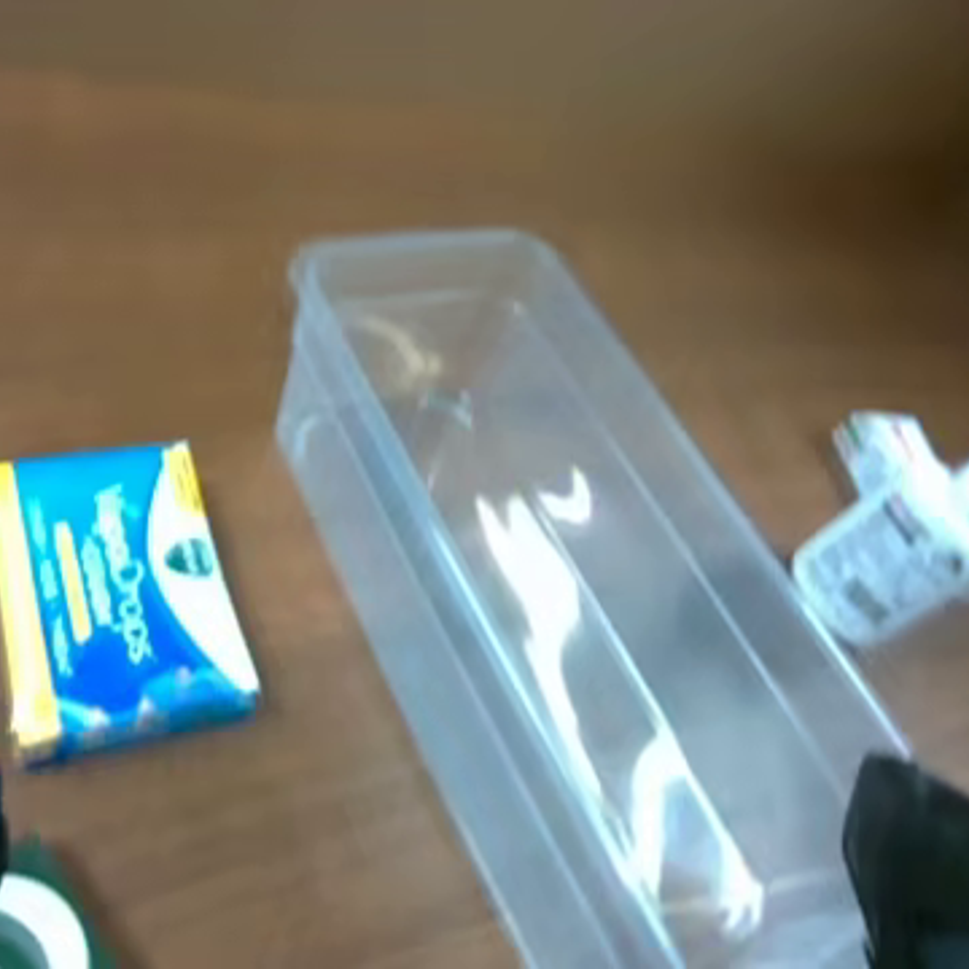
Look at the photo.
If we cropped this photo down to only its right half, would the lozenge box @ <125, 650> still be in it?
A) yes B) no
B)
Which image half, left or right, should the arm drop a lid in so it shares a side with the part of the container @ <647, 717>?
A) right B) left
A)
